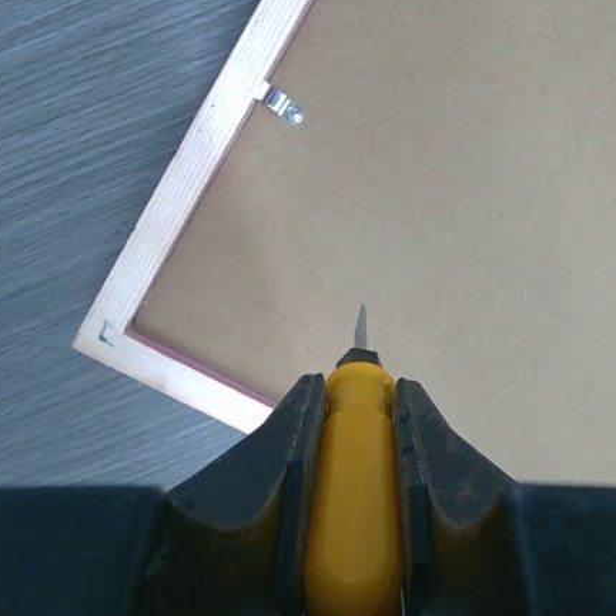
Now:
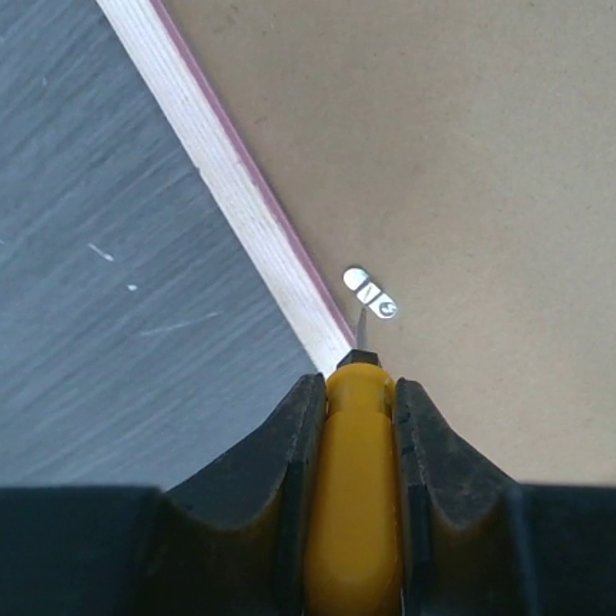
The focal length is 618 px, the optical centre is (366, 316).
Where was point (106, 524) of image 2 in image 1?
on the gripper
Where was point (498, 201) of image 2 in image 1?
[551, 288]
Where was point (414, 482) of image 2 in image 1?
on the gripper
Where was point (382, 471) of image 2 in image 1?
on the gripper
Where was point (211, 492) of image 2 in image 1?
on the gripper
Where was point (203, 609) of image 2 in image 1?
on the gripper
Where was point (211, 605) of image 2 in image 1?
on the gripper
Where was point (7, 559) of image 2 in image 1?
on the gripper
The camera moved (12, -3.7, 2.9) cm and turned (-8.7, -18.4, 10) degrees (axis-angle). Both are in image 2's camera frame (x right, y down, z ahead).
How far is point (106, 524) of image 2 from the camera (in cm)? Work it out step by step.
Match in image 1: it moves with the camera, so can't triangulate
Depth by eye ≈ 3.4 cm
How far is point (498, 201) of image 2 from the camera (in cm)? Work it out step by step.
Match in image 1: (551, 288)
Lens distortion: small
With the camera's turn undone = (551, 288) rotated by (8.7, 18.4, -10) degrees = (788, 121)
Shift in x = 788 − 498 = 290 px
Pixels from centre = 788 − 366 = 422 px
Depth = (focal length × move right − pixels from centre × move ahead) ÷ shift = (618 × 12 − 422 × 2.9) ÷ 290 = (7416 − 1223.8) ÷ 290 = 6192.2 ÷ 290 = 21.4 cm
